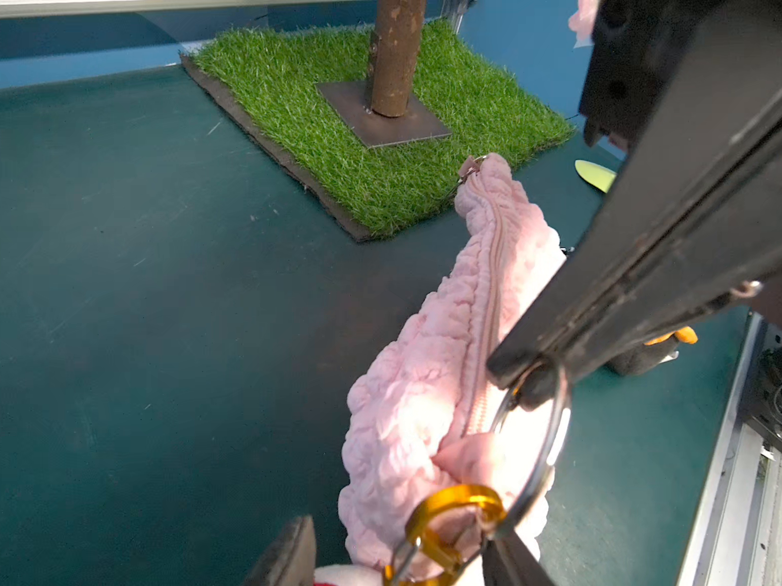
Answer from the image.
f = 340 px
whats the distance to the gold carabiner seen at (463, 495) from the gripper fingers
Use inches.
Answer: ~0.7 inches
